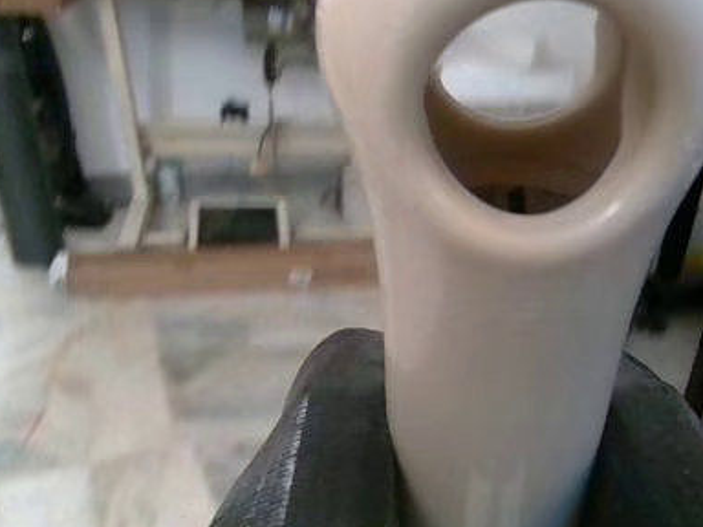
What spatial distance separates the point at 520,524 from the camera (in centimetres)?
6.9

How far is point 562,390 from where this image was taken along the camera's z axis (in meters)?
0.060

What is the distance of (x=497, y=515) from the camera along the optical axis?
67 mm

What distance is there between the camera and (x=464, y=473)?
0.065 m

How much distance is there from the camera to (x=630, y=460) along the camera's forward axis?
0.067 metres

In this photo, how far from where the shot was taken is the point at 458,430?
0.206 ft
